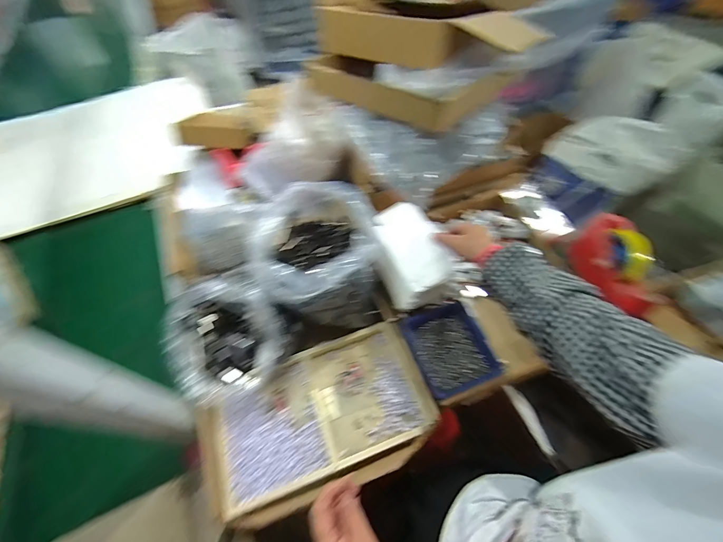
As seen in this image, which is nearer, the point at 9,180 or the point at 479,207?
the point at 479,207

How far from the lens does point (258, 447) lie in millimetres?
500

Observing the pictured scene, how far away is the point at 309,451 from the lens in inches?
19.59

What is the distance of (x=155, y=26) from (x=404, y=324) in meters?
2.10

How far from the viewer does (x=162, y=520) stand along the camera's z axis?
470 millimetres

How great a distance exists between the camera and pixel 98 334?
787mm

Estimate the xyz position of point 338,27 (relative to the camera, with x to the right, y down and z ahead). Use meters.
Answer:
(-0.052, -0.546, 0.712)

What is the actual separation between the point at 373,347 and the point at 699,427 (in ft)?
1.39

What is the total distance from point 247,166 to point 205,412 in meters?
0.57

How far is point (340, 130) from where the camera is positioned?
0.66m

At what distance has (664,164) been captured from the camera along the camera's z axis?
115.3cm

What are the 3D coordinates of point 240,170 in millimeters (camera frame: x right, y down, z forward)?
(-306, -256, 806)

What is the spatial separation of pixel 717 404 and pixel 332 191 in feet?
1.64

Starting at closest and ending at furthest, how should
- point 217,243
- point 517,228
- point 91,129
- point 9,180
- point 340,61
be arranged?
point 217,243, point 517,228, point 340,61, point 9,180, point 91,129

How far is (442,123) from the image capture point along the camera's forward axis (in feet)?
2.01

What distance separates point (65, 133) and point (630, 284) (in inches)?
66.13

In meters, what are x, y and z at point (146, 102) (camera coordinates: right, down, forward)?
(-0.765, -0.602, 1.132)

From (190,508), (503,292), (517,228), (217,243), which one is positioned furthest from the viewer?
(517,228)

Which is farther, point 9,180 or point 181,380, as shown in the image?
point 9,180

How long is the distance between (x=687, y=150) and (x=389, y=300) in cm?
114.6

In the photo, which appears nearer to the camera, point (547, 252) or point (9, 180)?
point (547, 252)

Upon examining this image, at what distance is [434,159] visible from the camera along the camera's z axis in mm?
639

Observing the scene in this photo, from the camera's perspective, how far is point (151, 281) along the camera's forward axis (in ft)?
2.74
